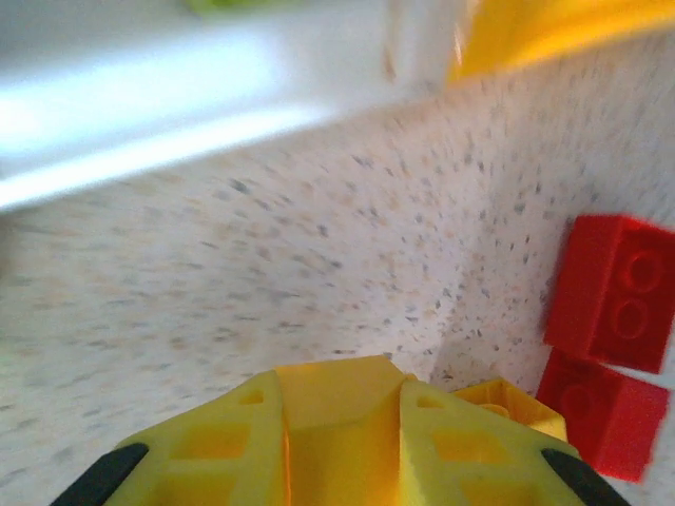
Operator: How far off is the surface at (629, 182) from whoever took this picture?
Robot: about 15.5 centimeters
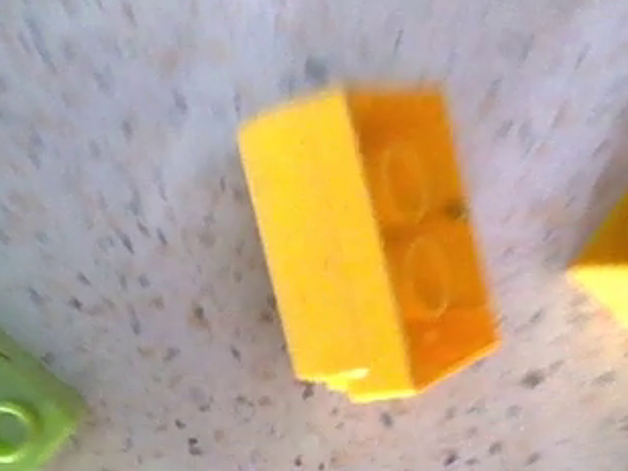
Operator: How far off is the surface at (331, 172) from whoever took this picture?
Robot: about 12.1 centimeters
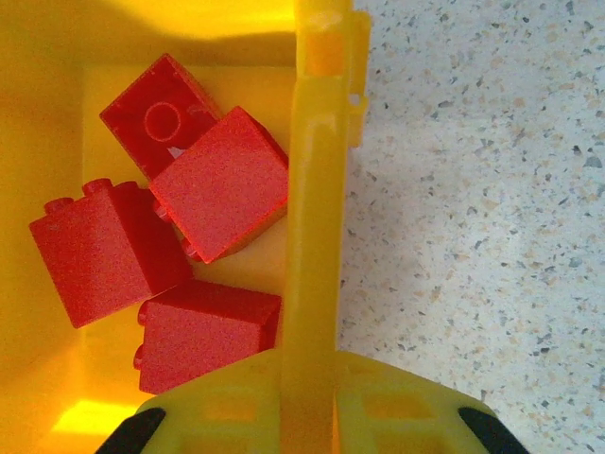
Operator: How far off is the surface at (174, 36) from whoever took this picture?
Robot: about 11.7 centimeters
